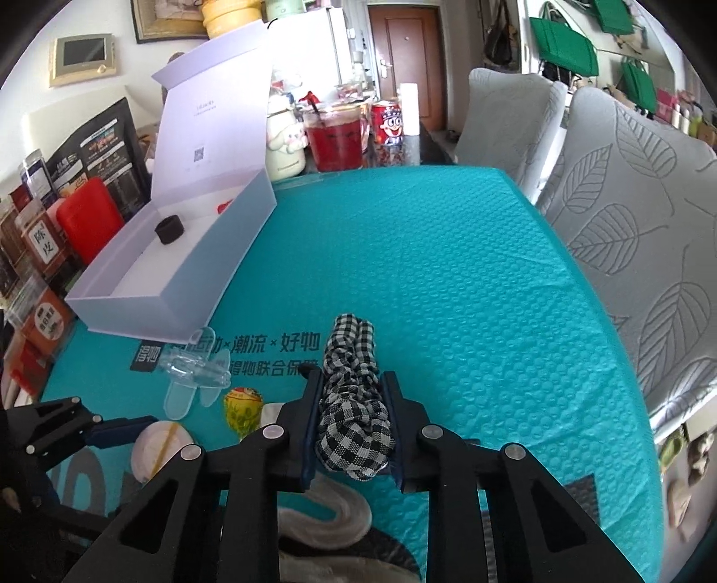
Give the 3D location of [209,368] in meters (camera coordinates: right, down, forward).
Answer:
(-0.095, 0.041, 0.162)

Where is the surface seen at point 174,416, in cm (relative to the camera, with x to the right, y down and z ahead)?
(-12.4, 7.7, 15.3)

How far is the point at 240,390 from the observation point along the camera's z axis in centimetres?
14.1

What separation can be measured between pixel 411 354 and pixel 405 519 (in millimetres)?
99

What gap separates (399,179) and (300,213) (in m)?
0.128

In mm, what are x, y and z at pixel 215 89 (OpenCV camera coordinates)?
(-205, -324, 280)

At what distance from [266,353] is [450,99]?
3.838 metres

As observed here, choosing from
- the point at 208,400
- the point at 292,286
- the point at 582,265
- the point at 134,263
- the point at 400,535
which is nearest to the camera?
the point at 400,535

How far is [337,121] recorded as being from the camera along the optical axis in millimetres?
315

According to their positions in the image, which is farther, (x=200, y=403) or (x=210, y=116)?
(x=210, y=116)

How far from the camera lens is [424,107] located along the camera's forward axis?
9.491 ft

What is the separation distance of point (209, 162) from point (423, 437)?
394 millimetres

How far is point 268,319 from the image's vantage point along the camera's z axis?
20.5cm

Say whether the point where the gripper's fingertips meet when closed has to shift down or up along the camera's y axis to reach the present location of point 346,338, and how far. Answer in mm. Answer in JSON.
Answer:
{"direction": "up", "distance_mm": 21}

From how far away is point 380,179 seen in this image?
0.322 metres

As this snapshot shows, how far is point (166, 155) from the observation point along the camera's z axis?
313 mm

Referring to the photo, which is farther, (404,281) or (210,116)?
(210,116)

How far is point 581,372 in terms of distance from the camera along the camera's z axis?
12.9 centimetres

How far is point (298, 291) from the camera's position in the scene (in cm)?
22.0

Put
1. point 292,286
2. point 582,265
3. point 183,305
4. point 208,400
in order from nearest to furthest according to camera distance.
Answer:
point 208,400 < point 183,305 < point 292,286 < point 582,265

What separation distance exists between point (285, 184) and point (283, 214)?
3.79 inches

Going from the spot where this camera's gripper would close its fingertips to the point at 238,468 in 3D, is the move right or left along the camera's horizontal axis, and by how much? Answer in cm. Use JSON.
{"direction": "left", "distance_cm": 3.1}

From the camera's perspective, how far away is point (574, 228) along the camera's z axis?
11.27 inches

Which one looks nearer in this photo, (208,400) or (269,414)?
(269,414)

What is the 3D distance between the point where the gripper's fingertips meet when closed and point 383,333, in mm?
59

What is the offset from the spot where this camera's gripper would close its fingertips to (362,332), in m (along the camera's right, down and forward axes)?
(0.004, -0.023, 0.009)

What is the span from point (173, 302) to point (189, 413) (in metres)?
0.080
